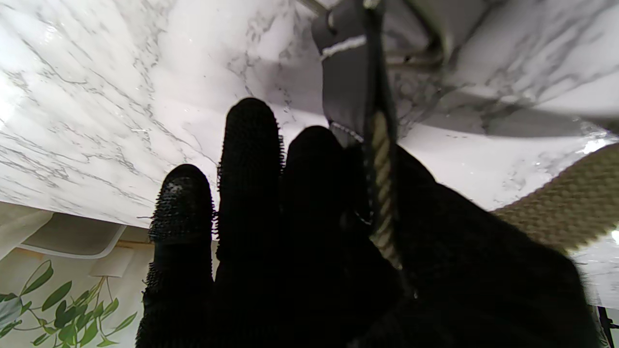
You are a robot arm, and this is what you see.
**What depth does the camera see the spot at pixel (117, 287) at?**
Approx. 51.1 cm.

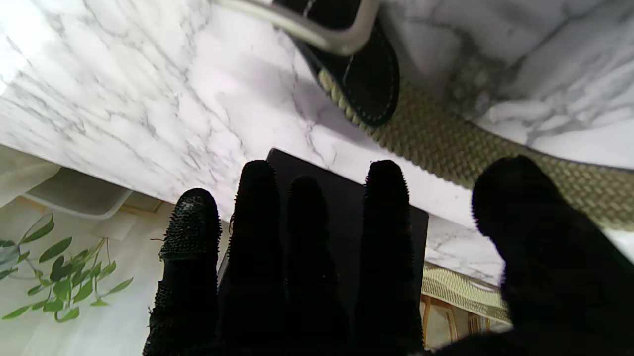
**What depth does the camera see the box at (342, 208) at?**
Approx. 20.2 cm.

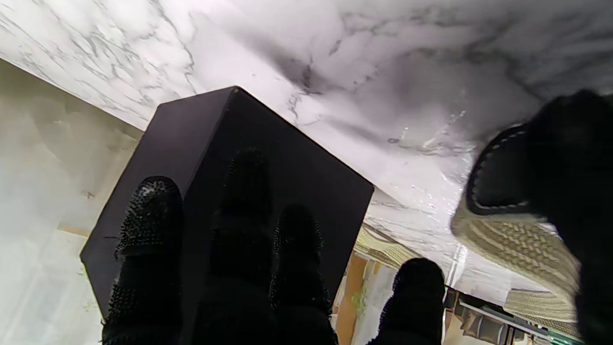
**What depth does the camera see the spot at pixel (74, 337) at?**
Approx. 48.6 cm.

